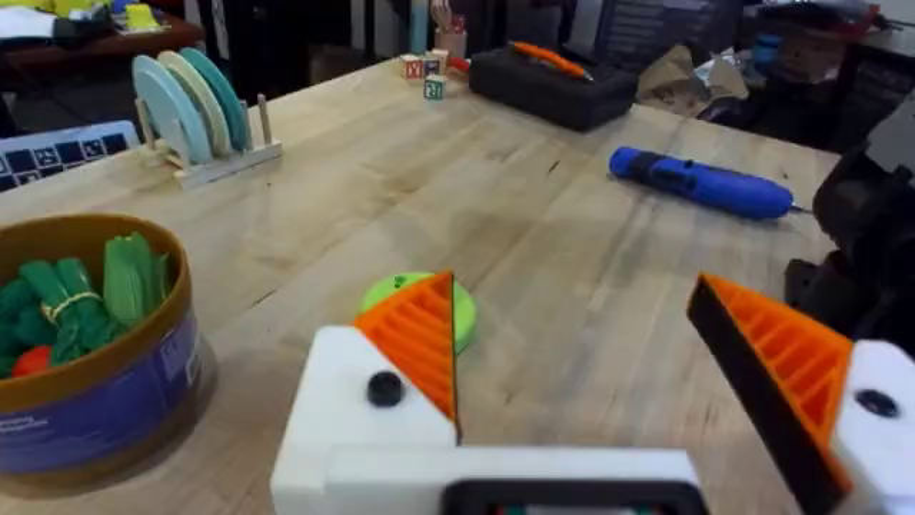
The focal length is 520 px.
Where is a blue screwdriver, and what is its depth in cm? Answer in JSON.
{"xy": [701, 185], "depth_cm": 60.6}
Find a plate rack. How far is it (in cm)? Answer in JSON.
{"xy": [220, 172], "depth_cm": 56.9}
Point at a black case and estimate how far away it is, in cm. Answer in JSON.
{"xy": [551, 79], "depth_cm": 79.5}
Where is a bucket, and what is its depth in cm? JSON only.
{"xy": [86, 365], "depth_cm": 23.3}
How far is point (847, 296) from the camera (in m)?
0.386
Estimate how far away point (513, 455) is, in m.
0.133
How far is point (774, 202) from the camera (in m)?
0.585
